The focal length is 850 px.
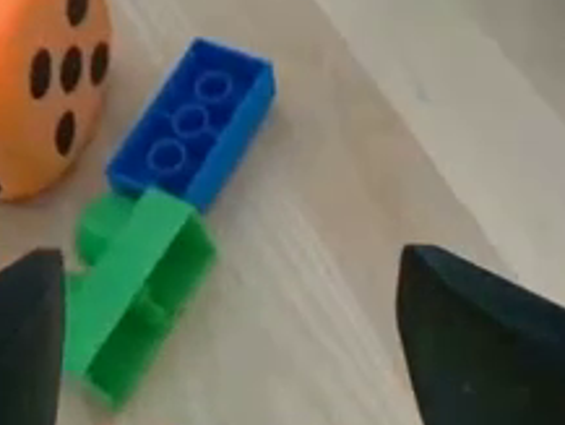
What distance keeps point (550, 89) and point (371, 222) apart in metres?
0.082

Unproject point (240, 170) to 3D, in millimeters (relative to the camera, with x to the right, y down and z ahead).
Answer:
(-16, -15, 304)

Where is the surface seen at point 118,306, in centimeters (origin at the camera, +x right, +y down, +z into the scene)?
(-5.0, 2.8, 24.8)

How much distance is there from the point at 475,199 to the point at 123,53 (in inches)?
5.77

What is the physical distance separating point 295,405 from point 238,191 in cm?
7.7

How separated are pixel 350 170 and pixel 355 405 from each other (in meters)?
0.081

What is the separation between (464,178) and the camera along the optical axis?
11.70 inches

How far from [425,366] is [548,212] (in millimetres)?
201

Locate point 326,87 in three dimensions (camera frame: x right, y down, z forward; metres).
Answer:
(0.015, -0.047, 0.318)

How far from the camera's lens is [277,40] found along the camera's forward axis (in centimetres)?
33.0

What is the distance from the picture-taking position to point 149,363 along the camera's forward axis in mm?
272

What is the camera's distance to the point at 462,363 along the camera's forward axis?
0.092 m

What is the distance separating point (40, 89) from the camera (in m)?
0.264

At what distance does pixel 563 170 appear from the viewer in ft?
0.971

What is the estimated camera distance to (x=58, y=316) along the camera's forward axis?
0.312 feet

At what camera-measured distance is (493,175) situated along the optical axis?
0.974 ft

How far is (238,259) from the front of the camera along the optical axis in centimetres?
28.8
